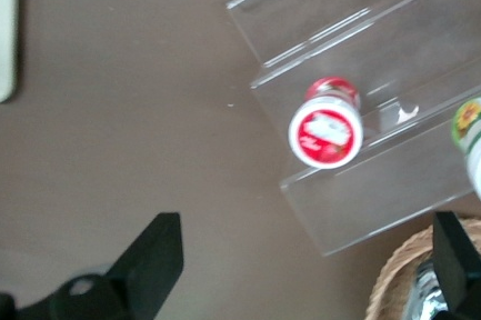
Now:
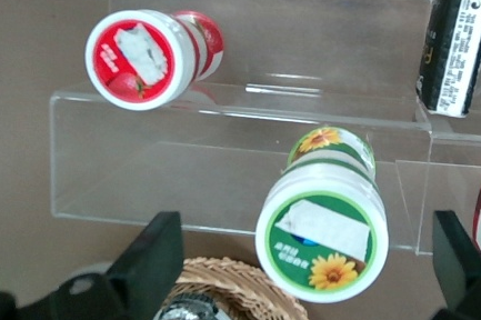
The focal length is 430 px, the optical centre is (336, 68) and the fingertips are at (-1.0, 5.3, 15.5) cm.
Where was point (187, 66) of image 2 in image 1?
[358, 119]
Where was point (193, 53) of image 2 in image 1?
[354, 109]
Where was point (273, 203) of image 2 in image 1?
[479, 171]
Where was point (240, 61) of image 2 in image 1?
[368, 91]
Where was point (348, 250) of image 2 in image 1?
out of view
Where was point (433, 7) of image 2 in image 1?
out of view
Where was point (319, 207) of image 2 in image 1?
out of view
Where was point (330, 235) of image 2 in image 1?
out of view
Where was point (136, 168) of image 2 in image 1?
[357, 199]
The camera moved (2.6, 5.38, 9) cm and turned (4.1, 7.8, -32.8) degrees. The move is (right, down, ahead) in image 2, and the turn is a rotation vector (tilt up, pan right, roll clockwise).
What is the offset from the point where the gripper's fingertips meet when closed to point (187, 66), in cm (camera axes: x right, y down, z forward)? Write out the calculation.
Same point in image 1: (358, 119)
Lens distortion: small
With the camera's turn undone = (358, 119) rotated by (-4.1, -7.8, 32.8) degrees = (262, 137)
Shift in x = 262 - 187 = 75 px
Pixels from centre = 262 - 336 = -74 px
Depth = (focal length * move right - pixels from centre * move ahead) / shift = (430 * 2.6 - (-74) * 9) / 75 = (1118 - (-666)) / 75 = 1784 / 75 = 23.8 cm
Right of the camera = (x - centre x) * depth / focal length = (187 - 336) * 23.8 / 430 = -8.2 cm
Down from the camera = (y - centre y) * depth / focal length = (66 - 68) * 23.8 / 430 = -0.1 cm
From the fingertips = (right, down, depth) - fingertips = (-8.2, -0.1, 23.8) - (-1.0, 5.3, 15.5) = (-7.2, -5.4, 8.3) cm
Between the fingers? no
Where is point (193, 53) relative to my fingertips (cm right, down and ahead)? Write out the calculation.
Same point in image 1: (354, 109)
Lens distortion: small
With the camera's turn undone = (354, 109) rotated by (-4.1, -7.8, 32.8) degrees = (264, 126)
Shift in y = 126 - 53 = 73 px
Pixels from centre = 126 - 68 = 58 px
Depth = (focal length * move down - pixels from centre * move ahead) / shift = (430 * 5.38 - 58 * 9) / 73 = (2313.4 - 522) / 73 = 1791.4 / 73 = 24.5 cm
Right of the camera = (x - centre x) * depth / focal length = (193 - 336) * 24.5 / 430 = -8.1 cm
Down from the camera = (y - centre y) * depth / focal length = (53 - 68) * 24.5 / 430 = -0.9 cm
From the fingertips = (right, down, depth) - fingertips = (-8.1, -0.9, 24.5) - (-1.0, 5.3, 15.5) = (-7.1, -6.2, 9.0) cm
Between the fingers? no
